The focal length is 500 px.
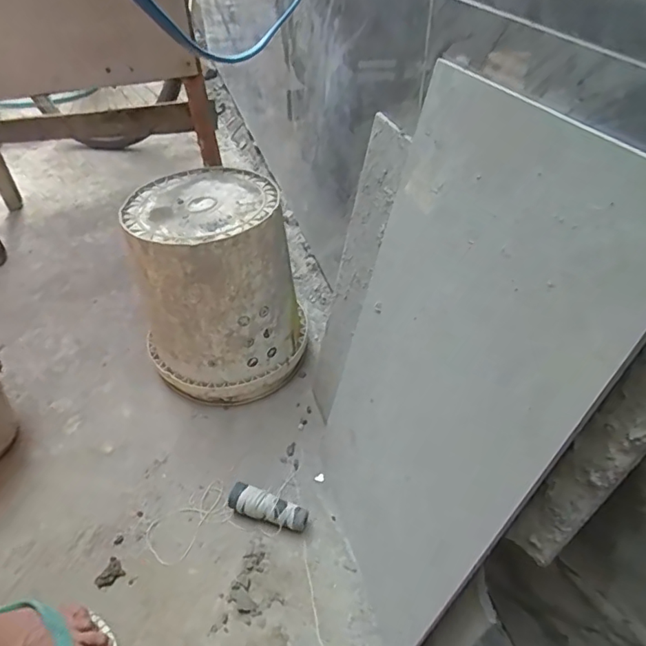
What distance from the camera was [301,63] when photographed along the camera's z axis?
3.100ft

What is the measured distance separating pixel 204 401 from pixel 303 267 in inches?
17.46

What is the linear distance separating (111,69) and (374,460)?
100.5 cm

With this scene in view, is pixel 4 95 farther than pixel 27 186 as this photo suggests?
No

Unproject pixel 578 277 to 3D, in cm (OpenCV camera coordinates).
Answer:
(17.3, -3.1, 33.7)

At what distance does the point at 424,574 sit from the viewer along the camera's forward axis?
2.058 ft

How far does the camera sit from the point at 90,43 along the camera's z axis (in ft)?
3.528

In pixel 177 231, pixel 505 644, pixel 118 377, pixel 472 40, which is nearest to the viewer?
pixel 472 40

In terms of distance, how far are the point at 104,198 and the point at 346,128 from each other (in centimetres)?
106.0

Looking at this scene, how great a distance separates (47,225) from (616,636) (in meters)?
1.605

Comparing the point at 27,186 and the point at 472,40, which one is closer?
the point at 472,40

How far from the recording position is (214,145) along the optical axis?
133.6 cm

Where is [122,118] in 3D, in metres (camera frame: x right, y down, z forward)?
(-0.611, -0.621, 1.512)

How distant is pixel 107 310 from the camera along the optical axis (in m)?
1.165

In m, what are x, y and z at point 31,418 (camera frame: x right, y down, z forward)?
(-0.538, 0.176, 0.915)

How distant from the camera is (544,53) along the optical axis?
361mm

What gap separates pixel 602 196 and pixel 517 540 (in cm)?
28.9

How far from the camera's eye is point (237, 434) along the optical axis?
878 millimetres

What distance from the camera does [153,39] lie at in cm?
107.7

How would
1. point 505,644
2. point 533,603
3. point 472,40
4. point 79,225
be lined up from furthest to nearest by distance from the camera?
point 79,225
point 505,644
point 533,603
point 472,40

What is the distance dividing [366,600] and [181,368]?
48.8cm

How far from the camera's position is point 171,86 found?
65.35 inches

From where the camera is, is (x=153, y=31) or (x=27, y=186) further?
(x=27, y=186)
